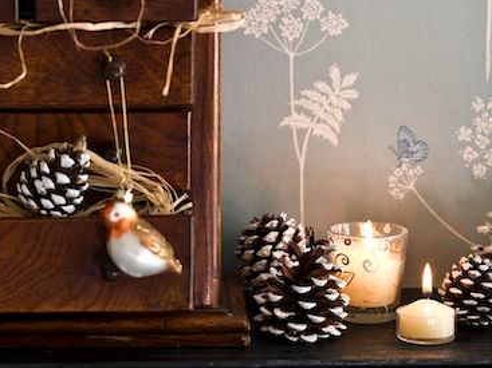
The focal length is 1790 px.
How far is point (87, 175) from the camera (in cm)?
131.2
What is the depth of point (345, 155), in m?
1.517
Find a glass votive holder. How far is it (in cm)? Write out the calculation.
Position in the image: (370, 268)
Edges: (365, 221), (377, 323)
Size in the image = √((377 - 365)² + (323 - 221)²) = 103 px
Actual size ≈ 8.2 cm
Depth = focal length · actual size / size in the image = 1790 · 8.2 / 103 = 142.5 cm
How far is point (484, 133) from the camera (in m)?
1.516
